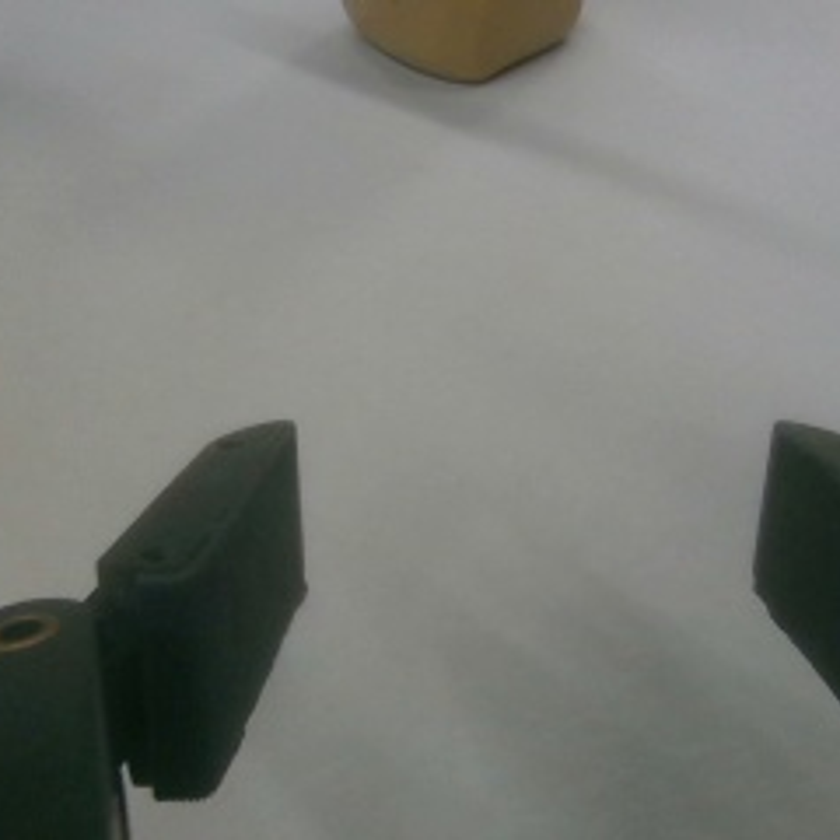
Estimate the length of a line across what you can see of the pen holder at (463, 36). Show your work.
True span ~ 6.4 cm
Edge pixels: (369, 42), (561, 42)
Apparent span = 561 - 369 = 192 px
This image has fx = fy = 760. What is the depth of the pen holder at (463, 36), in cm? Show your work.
Distance = focal length * true span / apparent span = 760 * 6.4 / 192 = 25.3 cm
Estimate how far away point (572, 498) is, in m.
0.15
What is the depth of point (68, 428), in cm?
16.5
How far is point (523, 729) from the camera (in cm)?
12.0
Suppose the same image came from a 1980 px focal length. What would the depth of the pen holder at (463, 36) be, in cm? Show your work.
Distance = focal length * true span / apparent span = 1980 * 6.4 / 192 = 66.0 cm
